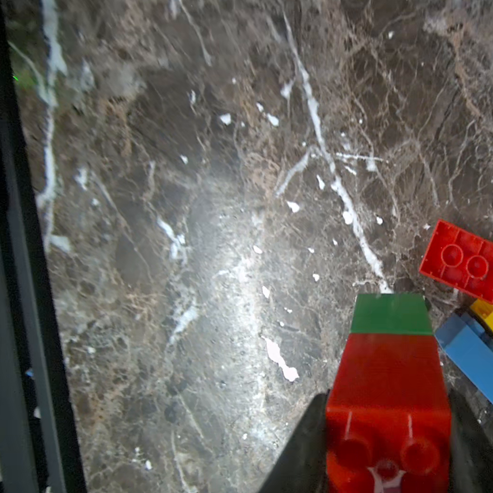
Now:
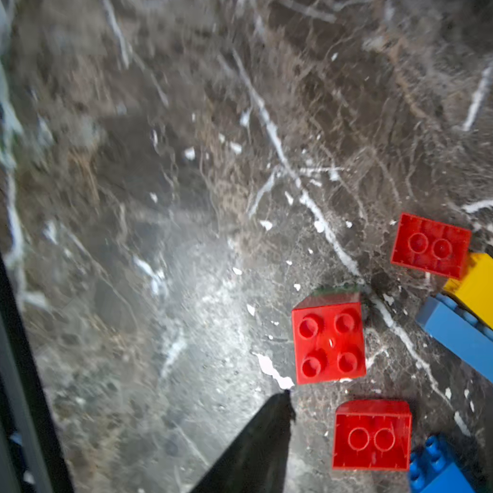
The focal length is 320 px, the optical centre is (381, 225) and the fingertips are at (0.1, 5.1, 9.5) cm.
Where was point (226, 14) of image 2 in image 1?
out of view
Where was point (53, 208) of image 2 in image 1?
[87, 155]
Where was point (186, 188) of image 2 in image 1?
[217, 155]
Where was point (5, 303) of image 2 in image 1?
[33, 242]
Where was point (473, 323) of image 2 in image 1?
out of view
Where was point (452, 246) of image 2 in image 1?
[489, 265]
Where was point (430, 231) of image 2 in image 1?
[467, 244]
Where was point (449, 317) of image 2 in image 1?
[474, 343]
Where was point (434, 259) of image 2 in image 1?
[467, 276]
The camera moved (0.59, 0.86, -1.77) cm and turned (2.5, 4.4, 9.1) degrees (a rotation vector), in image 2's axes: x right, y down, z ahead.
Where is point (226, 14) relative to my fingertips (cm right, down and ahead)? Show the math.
Match in image 1: out of view, so can't triangulate
Depth by eye ≈ 22.9 cm
Right of the camera ≈ -11.1 cm
Down from the camera ≈ -14.2 cm
From the fingertips = (right, down, depth) − fingertips = (-11.1, -14.2, 22.9) − (0.1, 5.1, 9.5) = (-11.2, -19.3, 13.4) cm
Would the fingertips close on that exact spot? no
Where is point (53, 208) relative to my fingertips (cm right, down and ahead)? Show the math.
Match in image 1: (87, 155)
Lens distortion: small
Without the rotation = (87, 155) rotated by (-2.5, -4.4, -9.1) degrees = (33, 217)
Disparity in x = 33 − 53 = -20 px
Pixels from centre = 33 − 381 = -348 px
Depth = (focal length × move right − pixels from centre × move ahead) ÷ disparity = (320 × 0.59 − (-348) × (-1.77)) ÷ (-20) = (188.8 − 615.96) ÷ (-20) = -427.16 ÷ (-20) = 21.4 cm
Right of the camera = (x − centre x) × depth ÷ focal length = (53 − 381) × 21.4 ÷ 320 = -21.9 cm
Down from the camera = (y − centre y) × depth ÷ focal length = (208 − 225) × 21.4 ÷ 320 = -1.1 cm
From the fingertips = (right, down, depth) − fingertips = (-21.9, -1.1, 21.4) − (0.1, 5.1, 9.5) = (-22.0, -6.2, 11.9) cm
Would the fingertips close on that exact spot? no
